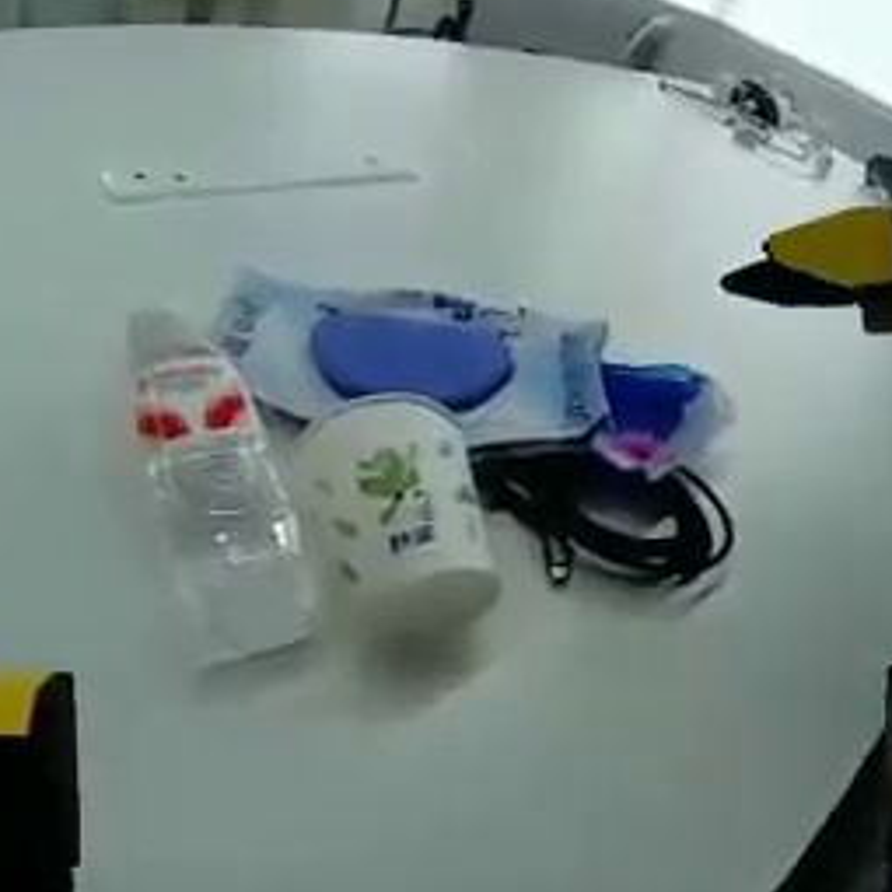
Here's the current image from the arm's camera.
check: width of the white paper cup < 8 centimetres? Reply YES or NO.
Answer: YES
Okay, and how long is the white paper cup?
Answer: 9.4 centimetres
